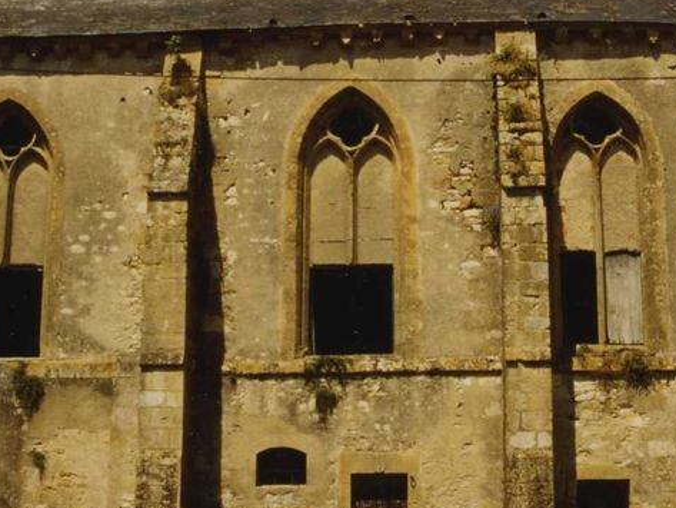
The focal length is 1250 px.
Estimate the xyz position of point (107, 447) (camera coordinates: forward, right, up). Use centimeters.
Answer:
(1880, -342, -287)

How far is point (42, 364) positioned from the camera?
62.7 feet

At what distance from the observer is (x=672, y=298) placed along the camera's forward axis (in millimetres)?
18944

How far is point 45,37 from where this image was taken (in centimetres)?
1991

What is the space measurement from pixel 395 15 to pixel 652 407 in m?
7.19

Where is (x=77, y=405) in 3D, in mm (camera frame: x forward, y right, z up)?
(18916, -3886, -2264)

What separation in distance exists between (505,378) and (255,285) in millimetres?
4122

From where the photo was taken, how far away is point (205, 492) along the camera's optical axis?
1866 cm

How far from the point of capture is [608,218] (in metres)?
19.5

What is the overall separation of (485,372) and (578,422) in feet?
5.19

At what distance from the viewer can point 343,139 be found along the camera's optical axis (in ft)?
65.0

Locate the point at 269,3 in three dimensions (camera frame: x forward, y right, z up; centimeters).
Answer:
(2020, -111, 405)

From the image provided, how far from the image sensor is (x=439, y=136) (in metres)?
19.3

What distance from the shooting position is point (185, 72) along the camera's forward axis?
1951 cm

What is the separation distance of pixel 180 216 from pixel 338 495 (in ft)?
15.4

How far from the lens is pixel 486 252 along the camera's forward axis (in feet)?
61.8

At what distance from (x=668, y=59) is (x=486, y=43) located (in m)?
2.90

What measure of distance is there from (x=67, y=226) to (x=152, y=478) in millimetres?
4359
